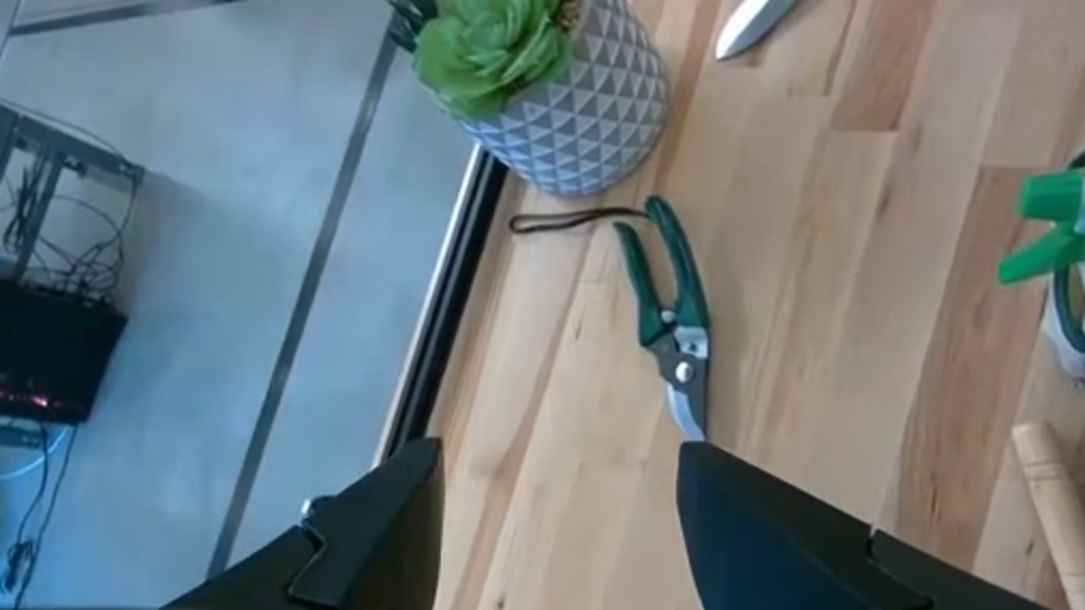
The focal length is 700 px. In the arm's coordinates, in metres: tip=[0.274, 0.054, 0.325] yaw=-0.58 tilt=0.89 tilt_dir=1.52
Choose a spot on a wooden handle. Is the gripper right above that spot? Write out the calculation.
Wooden handle: pixel (1071, 536)
Where the gripper would land: (844, 594)
Gap right in the image ≈ 0.101 m
Gap up in the image ≈ 0.022 m
Image right, in the arm's axes = (cos(yaw), sin(yaw)) = (cos(-0.58), sin(-0.58)) = (0.836, -0.548)
Image up, in the arm's axes = (-sin(yaw), cos(yaw)) = (0.548, 0.836)
Move = gap right · image right + gap up · image up = 0.101 · (0.836, -0.548) + 0.022 · (0.548, 0.836) = (0.096, -0.037) m
Target = tip + move = (0.274, 0.054) + (0.096, -0.037) = (0.370, 0.017) m
Distance to move = √(0.096² + (-0.037)²) = 0.103 m
Lined up (within 0.02 m)? 0.103 ≥ 0.02, so no
